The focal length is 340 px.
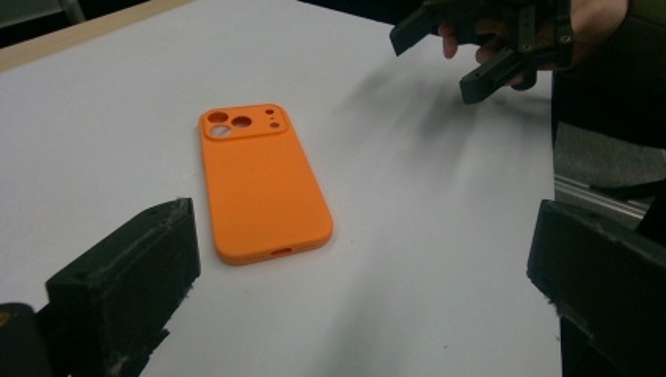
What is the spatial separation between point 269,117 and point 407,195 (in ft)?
0.425

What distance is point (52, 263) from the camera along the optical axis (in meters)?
0.188

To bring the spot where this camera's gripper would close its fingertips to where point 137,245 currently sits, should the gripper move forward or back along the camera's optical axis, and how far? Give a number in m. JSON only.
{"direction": "back", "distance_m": 0.047}

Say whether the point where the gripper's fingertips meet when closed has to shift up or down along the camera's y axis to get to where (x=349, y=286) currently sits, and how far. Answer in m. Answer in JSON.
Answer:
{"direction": "down", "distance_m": 0.051}

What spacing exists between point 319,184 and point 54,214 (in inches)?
6.73

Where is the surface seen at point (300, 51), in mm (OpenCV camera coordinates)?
(-37, -164, 408)

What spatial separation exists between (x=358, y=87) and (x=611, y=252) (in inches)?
12.71

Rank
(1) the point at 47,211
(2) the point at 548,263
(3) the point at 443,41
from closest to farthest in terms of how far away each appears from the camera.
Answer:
(2) the point at 548,263 < (1) the point at 47,211 < (3) the point at 443,41

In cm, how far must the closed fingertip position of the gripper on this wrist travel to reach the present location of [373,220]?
12.4

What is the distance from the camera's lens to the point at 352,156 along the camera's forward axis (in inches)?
11.04

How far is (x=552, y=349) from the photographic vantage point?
0.183 metres

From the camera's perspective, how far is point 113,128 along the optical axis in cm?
27.6

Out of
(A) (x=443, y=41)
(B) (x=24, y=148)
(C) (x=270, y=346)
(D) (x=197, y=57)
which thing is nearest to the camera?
(C) (x=270, y=346)

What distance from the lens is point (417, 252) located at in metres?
0.219

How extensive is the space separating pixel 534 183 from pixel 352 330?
20.3 cm

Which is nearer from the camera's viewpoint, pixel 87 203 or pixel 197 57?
pixel 87 203

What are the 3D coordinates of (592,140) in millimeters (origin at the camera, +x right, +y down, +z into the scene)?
(1033, -186, 1332)

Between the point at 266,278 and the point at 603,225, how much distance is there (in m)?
0.165

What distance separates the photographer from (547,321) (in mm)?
194

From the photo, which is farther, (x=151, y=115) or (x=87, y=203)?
(x=151, y=115)

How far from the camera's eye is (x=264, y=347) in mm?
168

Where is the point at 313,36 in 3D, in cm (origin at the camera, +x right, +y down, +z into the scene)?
(-2.3, -19.4, 43.7)

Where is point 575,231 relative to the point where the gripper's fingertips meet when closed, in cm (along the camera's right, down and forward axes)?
(3.8, 0.2, -4.5)

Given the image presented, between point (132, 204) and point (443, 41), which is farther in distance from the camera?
point (443, 41)

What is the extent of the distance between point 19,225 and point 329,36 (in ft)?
1.226

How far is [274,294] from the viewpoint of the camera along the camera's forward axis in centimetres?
18.8

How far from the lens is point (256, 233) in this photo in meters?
0.202
